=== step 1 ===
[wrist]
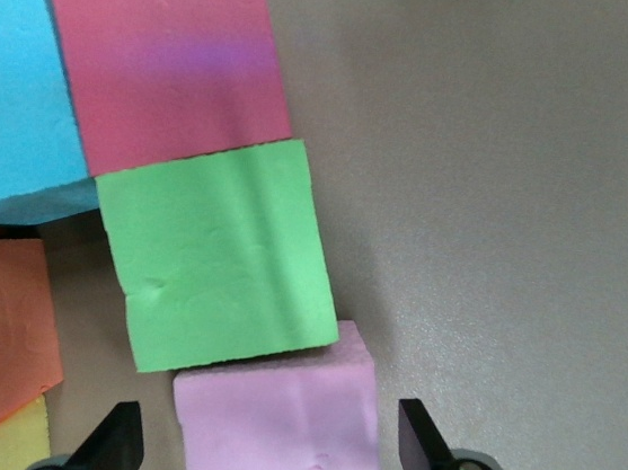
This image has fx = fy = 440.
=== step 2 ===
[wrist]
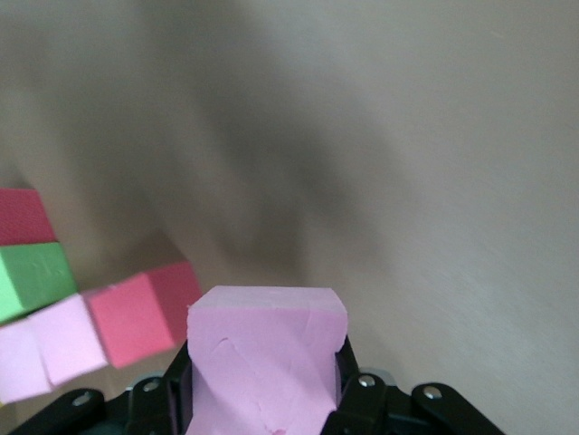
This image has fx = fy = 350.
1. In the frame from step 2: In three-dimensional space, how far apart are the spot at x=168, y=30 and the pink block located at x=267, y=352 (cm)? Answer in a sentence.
It comes to 31.0 cm.
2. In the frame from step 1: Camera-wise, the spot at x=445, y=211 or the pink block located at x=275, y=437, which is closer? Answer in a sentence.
The pink block located at x=275, y=437 is nearer the lens.
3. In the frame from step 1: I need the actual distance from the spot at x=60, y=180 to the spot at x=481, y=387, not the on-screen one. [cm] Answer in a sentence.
My estimate is 17.6 cm.
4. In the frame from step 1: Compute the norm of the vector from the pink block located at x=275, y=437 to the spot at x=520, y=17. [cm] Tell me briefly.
Just about 18.8 cm.
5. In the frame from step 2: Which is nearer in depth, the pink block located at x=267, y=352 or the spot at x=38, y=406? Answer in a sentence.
Pretty sure it's the pink block located at x=267, y=352.
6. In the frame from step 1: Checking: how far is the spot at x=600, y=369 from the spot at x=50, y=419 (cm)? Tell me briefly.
23.6 cm or so.
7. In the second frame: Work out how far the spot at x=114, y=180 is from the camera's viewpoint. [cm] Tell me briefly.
Roughly 33.8 cm.
